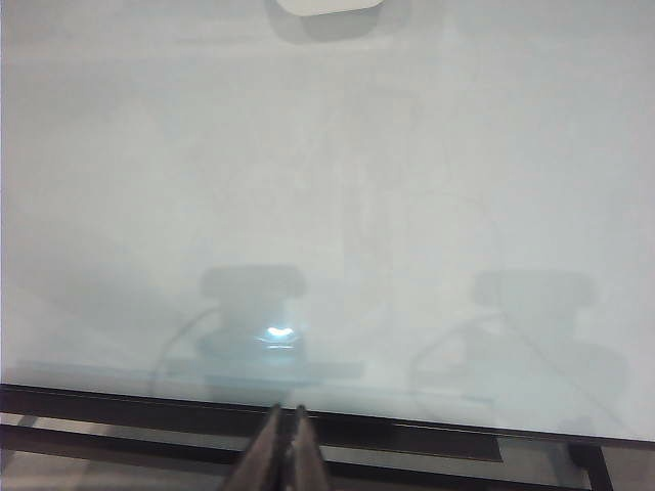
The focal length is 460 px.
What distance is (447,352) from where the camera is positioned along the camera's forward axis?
33.6 cm

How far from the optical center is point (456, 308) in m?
0.32

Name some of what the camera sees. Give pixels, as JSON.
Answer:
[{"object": "whiteboard eraser", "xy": [329, 5]}]
